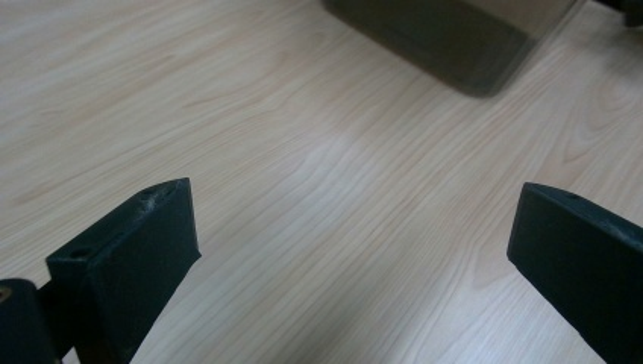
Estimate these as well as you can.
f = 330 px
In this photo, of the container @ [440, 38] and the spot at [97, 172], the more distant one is the container @ [440, 38].
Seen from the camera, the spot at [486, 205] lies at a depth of 8.3 inches.
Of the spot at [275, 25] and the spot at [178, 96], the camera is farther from the spot at [275, 25].
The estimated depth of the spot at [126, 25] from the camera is 11.6 inches.
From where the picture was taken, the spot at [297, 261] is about 7.4 inches away.
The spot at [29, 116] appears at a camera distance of 9.2 inches.
